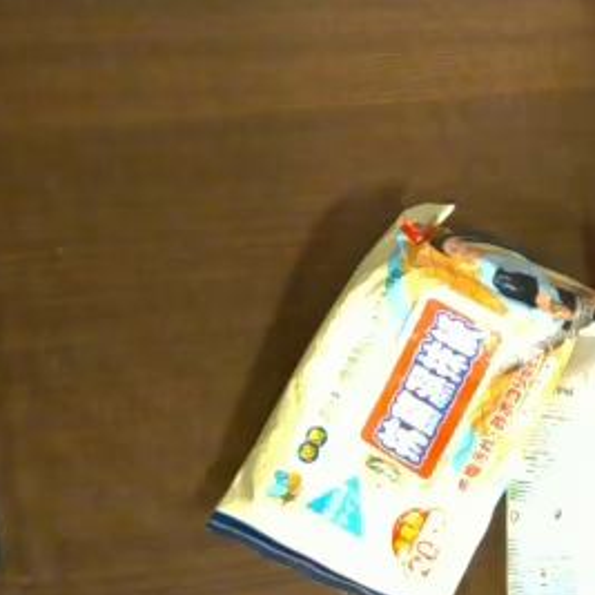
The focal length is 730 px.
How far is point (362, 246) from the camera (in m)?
0.431
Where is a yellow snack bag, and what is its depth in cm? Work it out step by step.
Pixel: (364, 491)
Edge pixels: (307, 356), (516, 456)
Apparent size = √((516 − 307)² + (456 − 356)²) = 232 px
Actual size ≈ 11.8 cm
Depth = focal length × actual size / apparent size = 730 × 11.8 / 232 = 37.1 cm
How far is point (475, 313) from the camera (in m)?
0.368
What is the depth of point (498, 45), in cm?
46.7
